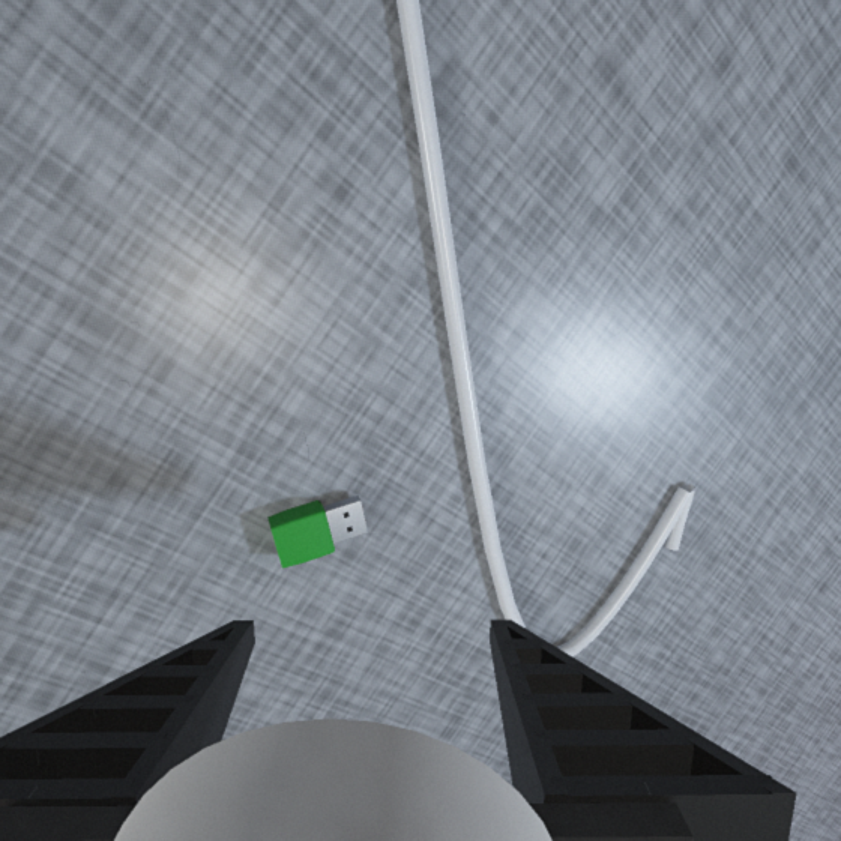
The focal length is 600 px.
The gripper tips — how far from point column 708, row 633?
Answer:
210 mm away.
For the USB stick at column 316, row 529, give the up-or-down offset from the gripper's boresight in the wrist image.
Answer:
I'd say 4 mm up.
Vertical offset of point column 377, row 406 w.r.t. gripper axis, tool frame.
Answer:
39 mm up.
How much more must the gripper move forward for its fingers to be level with the USB stick at column 316, row 529?
Answer:
Looks like 50 mm.
In the wrist-mounted camera's picture, how far above or below the tool's aim does point column 238, row 51 appear?
Answer:
135 mm up in the tool frame.
What lateral correction lines the TCP up with the USB stick at column 316, row 529?
Answer:
Roughly 21 mm left for the USB stick at column 316, row 529.
